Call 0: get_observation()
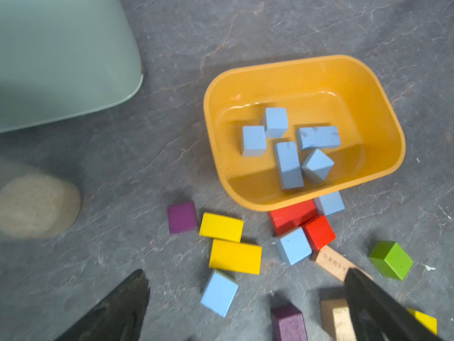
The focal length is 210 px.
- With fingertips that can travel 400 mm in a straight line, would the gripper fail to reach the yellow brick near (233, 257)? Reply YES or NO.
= NO
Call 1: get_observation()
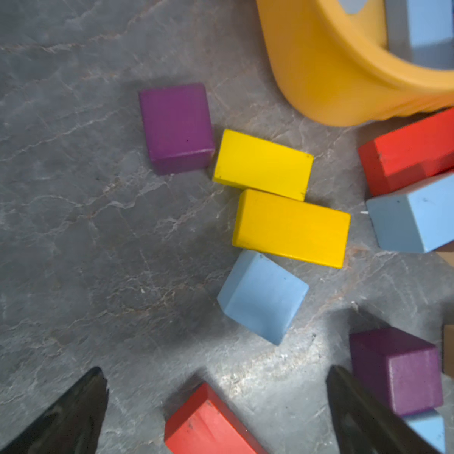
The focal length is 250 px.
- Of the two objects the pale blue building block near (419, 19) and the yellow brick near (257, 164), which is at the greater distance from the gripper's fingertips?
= pale blue building block
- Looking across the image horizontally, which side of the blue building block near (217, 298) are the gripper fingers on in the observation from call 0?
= right
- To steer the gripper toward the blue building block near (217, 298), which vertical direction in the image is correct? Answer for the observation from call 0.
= down
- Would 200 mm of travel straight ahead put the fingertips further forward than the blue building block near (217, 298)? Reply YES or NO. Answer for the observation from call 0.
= YES
